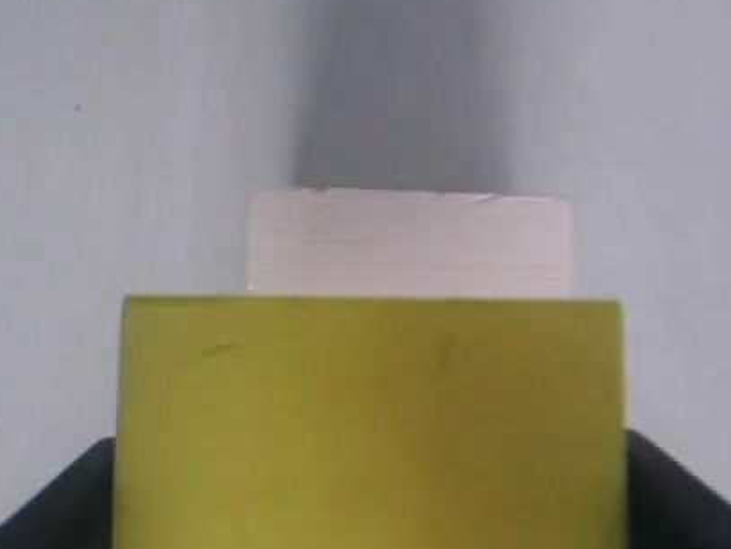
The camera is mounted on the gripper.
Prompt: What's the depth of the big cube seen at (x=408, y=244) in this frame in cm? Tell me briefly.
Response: The depth is 22.0 centimetres.

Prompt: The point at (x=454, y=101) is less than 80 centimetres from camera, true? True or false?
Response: true

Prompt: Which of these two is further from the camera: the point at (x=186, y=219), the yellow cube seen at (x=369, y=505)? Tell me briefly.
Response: The point at (x=186, y=219), it's more distant.

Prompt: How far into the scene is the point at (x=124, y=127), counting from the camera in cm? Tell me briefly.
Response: Depth: 30.8 centimetres.

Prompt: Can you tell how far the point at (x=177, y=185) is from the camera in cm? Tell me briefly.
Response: Around 30.4 centimetres.

